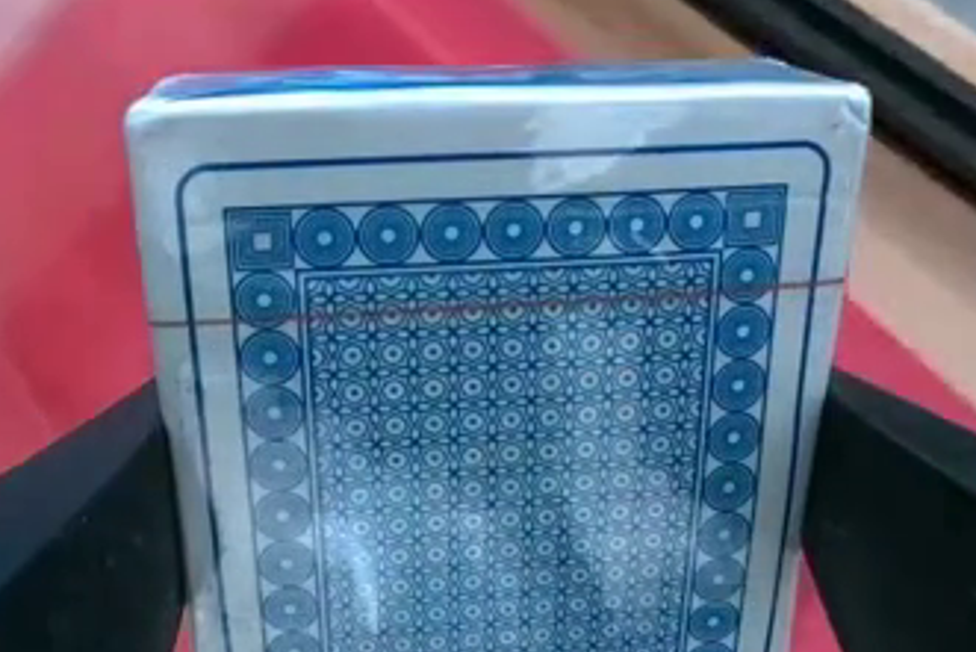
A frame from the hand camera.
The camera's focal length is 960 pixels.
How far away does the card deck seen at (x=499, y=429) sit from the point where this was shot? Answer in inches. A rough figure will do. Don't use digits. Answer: four inches
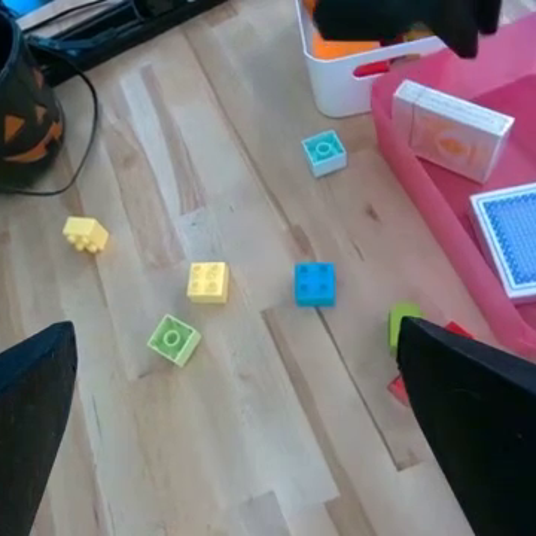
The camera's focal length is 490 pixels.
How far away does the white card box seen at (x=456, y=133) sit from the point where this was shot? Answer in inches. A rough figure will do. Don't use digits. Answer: fifteen inches
